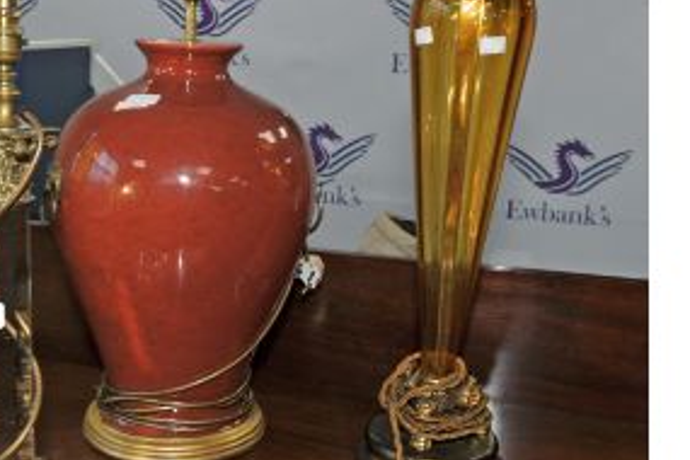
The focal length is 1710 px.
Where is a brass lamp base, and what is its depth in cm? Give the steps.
Location: (175, 444)
Endpoints: (90, 441), (260, 439)
Apparent size = sqrt((260 - 90)^2 + (441 - 439)^2) = 170 px
Actual size ≈ 17.0 cm
Depth = focal length * actual size / apparent size = 1710 * 17.0 / 170 = 171.0 cm
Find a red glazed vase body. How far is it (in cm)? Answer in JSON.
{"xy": [180, 250], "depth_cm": 162.0}
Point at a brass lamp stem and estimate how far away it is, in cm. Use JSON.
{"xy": [3, 56], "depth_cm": 140.8}
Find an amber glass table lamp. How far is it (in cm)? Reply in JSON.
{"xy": [453, 219], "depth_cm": 163.1}
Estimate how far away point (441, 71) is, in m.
1.595
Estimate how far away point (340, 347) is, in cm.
187.8
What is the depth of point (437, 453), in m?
1.642
